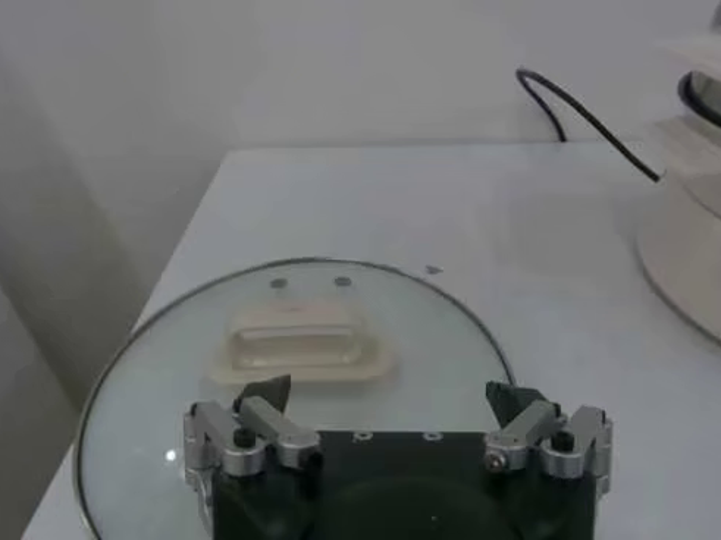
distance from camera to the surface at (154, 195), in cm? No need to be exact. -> Looks like 67cm.
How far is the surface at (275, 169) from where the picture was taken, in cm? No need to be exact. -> 58cm, roughly.
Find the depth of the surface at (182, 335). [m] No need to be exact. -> Its depth is about 0.36m.
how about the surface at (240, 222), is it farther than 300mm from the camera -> yes
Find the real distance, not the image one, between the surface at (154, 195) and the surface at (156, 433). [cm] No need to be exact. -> Roughly 46cm.
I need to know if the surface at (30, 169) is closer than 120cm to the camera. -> yes
